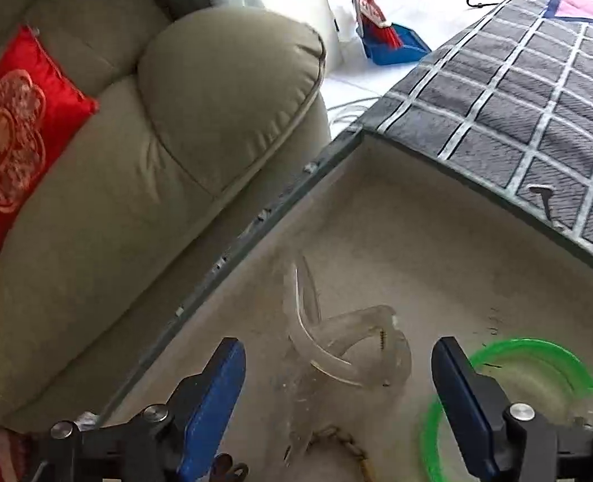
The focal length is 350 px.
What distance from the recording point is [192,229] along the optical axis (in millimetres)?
443

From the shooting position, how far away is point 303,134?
0.447 m

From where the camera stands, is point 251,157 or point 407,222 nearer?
point 407,222

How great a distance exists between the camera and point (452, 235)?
150 mm

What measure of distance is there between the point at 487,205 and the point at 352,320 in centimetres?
7.5

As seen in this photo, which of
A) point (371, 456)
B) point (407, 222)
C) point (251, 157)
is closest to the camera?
point (371, 456)

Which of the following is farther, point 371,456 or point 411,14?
point 411,14

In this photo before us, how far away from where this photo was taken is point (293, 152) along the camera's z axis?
45.2cm

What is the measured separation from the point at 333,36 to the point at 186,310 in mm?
1193

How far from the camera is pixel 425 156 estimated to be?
0.473 ft

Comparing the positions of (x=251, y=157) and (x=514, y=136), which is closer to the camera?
(x=514, y=136)

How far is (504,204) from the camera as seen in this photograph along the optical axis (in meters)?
0.124

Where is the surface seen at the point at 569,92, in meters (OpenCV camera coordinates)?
(0.189, -0.111, 0.174)

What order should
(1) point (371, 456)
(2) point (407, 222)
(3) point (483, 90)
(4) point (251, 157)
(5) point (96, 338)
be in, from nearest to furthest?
(1) point (371, 456) → (2) point (407, 222) → (3) point (483, 90) → (4) point (251, 157) → (5) point (96, 338)

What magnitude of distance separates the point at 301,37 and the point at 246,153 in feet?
0.551

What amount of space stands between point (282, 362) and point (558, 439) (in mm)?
119

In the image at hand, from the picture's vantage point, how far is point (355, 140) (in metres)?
0.162

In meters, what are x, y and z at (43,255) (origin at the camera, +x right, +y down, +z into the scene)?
(-0.396, 0.017, 0.435)

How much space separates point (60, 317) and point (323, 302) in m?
0.453

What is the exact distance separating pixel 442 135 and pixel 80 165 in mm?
534

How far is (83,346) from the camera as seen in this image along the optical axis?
1.504 ft

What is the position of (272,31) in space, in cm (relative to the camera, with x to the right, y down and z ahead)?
(-3.8, -27.3, 39.5)

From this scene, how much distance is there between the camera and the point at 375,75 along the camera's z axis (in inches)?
42.24
